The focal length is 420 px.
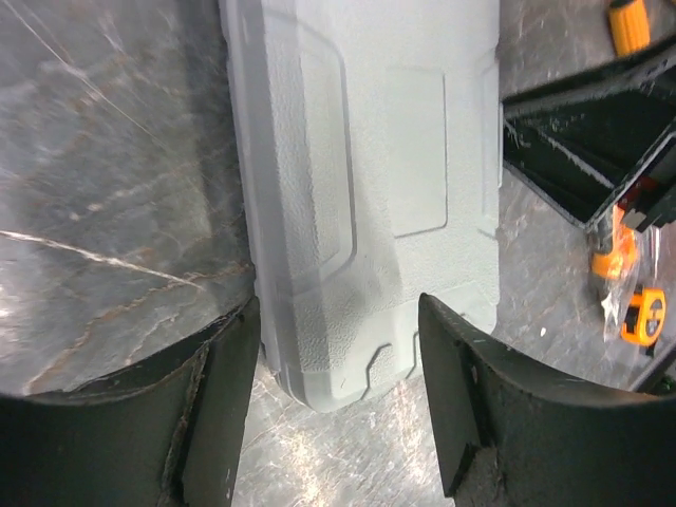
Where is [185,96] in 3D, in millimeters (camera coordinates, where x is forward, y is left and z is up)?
(157, 61, 60)

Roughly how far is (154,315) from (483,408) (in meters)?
0.130

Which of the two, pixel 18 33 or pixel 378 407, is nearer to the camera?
pixel 18 33

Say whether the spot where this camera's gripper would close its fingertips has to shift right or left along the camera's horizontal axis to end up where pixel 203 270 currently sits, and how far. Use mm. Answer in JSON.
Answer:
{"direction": "left", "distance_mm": 56}

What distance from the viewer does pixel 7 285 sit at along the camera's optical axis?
0.134 m

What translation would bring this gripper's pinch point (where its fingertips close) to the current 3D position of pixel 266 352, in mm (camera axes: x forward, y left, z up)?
(23, 30, -21)

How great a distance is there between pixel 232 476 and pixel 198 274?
83mm

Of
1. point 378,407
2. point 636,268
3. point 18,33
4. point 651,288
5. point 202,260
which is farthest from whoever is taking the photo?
point 651,288

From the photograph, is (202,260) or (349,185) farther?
(202,260)

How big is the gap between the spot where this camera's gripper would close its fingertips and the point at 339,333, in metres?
0.010

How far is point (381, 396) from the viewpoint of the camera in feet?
0.785

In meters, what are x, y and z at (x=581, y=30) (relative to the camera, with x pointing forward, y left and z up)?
(0.302, -0.175, 0.166)

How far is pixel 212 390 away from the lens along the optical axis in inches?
3.72

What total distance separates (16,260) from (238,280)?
0.252ft

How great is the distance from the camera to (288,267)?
143mm

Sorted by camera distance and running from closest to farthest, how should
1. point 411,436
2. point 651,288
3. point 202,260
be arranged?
point 202,260, point 411,436, point 651,288

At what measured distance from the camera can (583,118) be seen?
7.19 inches

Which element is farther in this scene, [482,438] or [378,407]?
[378,407]

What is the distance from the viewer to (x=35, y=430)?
0.045 m

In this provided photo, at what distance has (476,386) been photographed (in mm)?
86

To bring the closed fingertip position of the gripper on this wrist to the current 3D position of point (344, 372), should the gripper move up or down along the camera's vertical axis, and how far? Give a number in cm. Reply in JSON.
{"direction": "down", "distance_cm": 2.5}

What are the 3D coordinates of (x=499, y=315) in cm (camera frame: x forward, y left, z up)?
(29.3, -11.0, -4.3)

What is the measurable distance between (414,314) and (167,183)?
4.42 inches

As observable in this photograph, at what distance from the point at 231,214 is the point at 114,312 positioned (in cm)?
5.8

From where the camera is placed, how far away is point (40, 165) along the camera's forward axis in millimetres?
135

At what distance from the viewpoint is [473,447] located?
89 mm

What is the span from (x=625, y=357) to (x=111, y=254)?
0.495m
